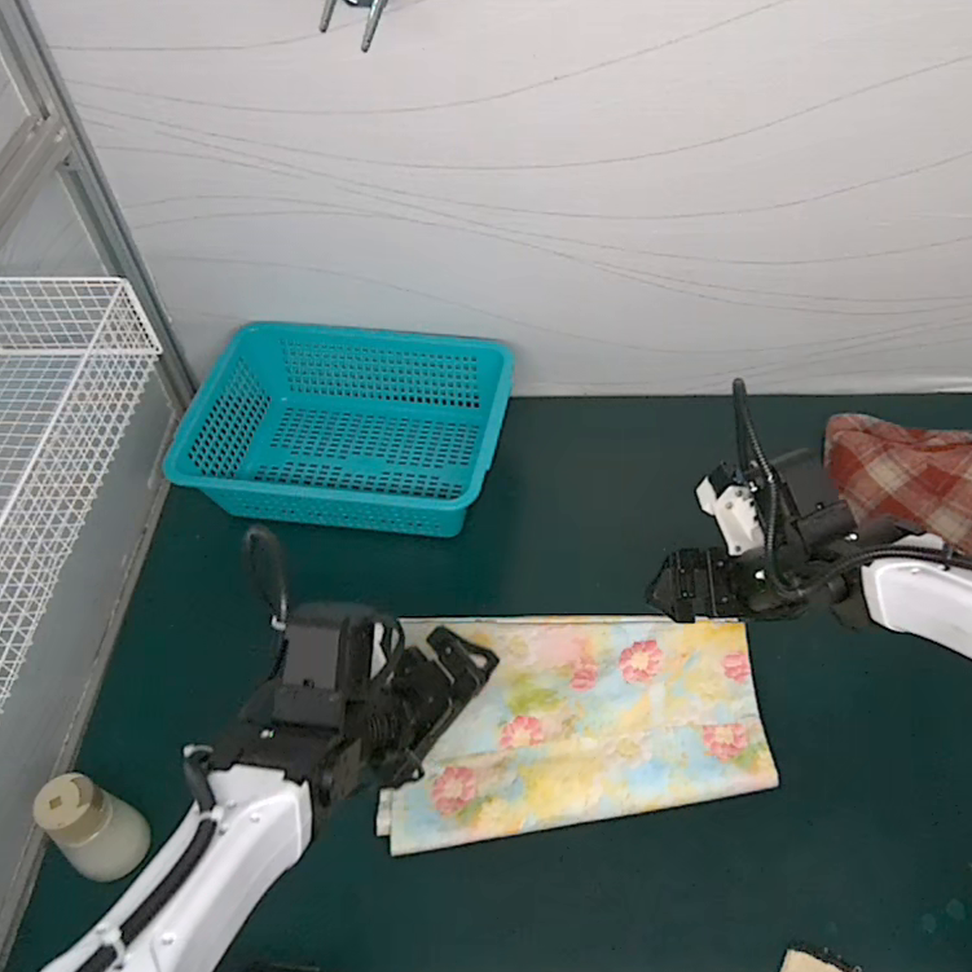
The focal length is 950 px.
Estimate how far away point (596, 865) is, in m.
0.870
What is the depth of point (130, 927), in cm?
47.0
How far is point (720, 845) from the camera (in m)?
0.865
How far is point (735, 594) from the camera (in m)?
0.854
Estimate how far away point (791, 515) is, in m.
0.758
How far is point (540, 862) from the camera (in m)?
0.861
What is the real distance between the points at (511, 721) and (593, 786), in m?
0.104
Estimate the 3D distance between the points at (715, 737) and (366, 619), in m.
0.390
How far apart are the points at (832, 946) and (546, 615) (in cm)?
41.4
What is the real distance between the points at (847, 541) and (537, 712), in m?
0.375
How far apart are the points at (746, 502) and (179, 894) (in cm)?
49.2
